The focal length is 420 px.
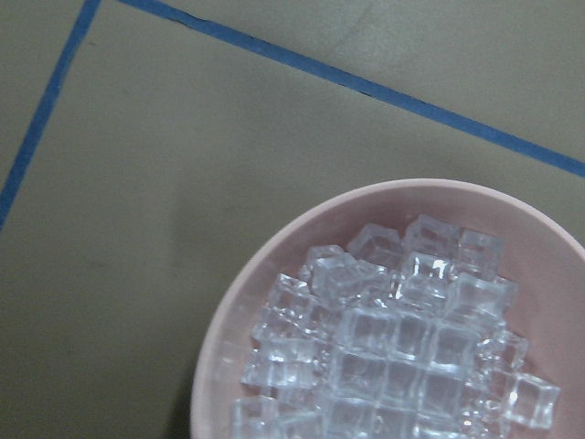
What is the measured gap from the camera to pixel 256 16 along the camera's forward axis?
0.944 ft

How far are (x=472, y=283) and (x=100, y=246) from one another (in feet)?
0.743

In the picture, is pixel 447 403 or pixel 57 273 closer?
pixel 447 403

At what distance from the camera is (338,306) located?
23.1 centimetres

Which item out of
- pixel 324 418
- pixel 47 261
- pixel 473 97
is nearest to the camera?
pixel 324 418

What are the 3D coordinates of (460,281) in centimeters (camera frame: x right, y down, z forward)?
(9.0, 3.4, 22.8)

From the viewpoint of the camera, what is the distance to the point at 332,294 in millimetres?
231

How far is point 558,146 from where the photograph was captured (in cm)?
30.0

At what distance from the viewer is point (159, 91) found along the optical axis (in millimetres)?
281

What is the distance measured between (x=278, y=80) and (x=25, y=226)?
0.191 m

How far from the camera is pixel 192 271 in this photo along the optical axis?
0.277 metres

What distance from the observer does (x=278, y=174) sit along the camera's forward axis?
284 millimetres

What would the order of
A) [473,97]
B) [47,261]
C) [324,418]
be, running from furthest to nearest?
[473,97] > [47,261] > [324,418]

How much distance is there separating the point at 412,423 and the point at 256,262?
0.131m

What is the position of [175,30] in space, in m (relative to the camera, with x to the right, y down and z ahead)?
(-0.079, -0.126, 0.283)

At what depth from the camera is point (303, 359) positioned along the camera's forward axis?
0.227m

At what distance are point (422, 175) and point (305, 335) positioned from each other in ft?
0.454

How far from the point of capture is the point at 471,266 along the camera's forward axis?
23.5cm

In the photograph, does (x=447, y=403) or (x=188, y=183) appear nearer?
(x=447, y=403)

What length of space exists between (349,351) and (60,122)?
23.1 cm

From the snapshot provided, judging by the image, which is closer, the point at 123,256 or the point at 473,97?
the point at 123,256

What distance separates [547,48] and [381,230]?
19.5 centimetres

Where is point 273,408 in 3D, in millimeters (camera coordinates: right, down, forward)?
(-11, 101, 224)
